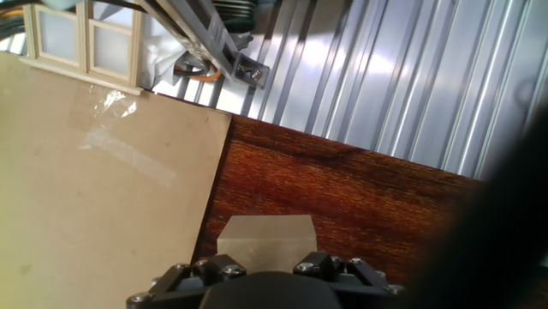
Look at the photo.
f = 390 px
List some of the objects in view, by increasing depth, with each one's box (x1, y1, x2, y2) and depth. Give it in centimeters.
wooden window frame: [21, 0, 143, 94]; 45.3 cm
brown cardboard sheet: [0, 53, 230, 309]; 45.9 cm

